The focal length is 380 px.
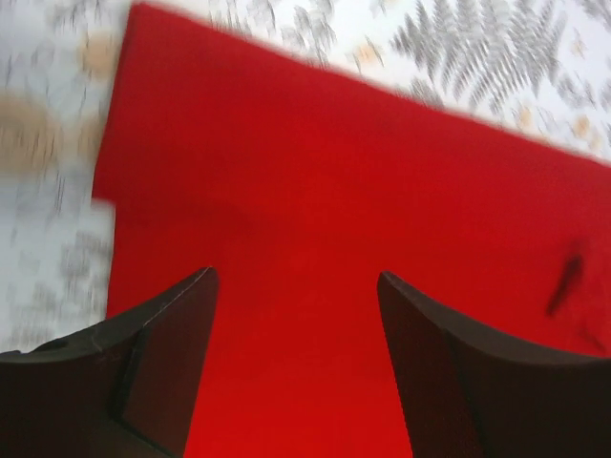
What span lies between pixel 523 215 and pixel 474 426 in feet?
0.991

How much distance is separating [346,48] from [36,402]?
0.221 meters

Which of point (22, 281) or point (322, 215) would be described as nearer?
point (22, 281)

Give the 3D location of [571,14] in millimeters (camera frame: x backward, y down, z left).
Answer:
(-279, -164, -206)

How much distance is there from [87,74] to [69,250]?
87 mm

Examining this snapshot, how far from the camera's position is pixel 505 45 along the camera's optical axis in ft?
0.861

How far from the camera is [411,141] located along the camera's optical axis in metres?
0.251

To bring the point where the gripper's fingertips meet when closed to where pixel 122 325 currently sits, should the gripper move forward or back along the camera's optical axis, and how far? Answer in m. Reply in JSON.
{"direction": "back", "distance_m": 0.063}

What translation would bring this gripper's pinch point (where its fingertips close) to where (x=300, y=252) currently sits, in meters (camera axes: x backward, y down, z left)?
(-0.090, -0.005, -0.003)

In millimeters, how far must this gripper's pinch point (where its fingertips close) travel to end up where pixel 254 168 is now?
85

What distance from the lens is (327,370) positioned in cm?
27.6

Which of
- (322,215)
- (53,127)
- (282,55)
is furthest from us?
(322,215)

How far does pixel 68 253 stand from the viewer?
190 millimetres

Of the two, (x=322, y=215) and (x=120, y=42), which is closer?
(x=120, y=42)

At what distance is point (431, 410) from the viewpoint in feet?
0.289

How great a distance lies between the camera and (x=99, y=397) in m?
0.064

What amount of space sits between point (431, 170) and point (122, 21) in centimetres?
20.5

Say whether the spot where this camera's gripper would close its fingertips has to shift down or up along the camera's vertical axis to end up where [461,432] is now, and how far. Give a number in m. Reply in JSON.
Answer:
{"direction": "down", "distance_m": 0.021}

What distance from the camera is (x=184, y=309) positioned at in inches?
4.31

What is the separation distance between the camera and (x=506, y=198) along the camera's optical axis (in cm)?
30.5

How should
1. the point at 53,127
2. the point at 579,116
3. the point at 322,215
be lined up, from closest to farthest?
1. the point at 53,127
2. the point at 322,215
3. the point at 579,116

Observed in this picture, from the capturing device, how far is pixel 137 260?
0.202 metres

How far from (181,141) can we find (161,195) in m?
0.030

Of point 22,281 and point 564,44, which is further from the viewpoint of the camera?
point 564,44

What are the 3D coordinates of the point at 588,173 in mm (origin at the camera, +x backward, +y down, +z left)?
(-337, -54, -265)

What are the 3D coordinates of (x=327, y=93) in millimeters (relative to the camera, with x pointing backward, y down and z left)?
(-220, -81, -18)

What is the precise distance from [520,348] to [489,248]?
26.3cm
